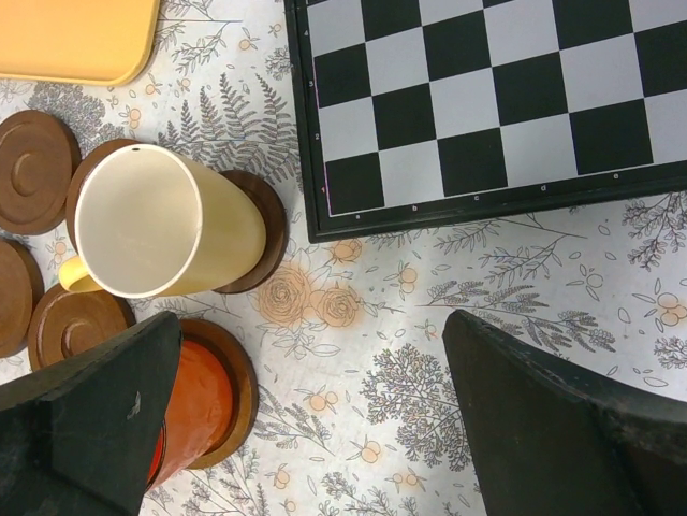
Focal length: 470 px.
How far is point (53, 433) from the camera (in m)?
0.077
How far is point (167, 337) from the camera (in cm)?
13.5
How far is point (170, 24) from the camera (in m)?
0.369
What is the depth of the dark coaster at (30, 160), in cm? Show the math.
Actual size ≈ 10.7 cm
Edge pixels: (11, 231), (44, 113)
Size in pixels = √((44 − 11)² + (231 − 113)²) = 123 px
Depth = focal length × actual size / size in pixels = 470 × 10.7 / 123 = 40.9 cm
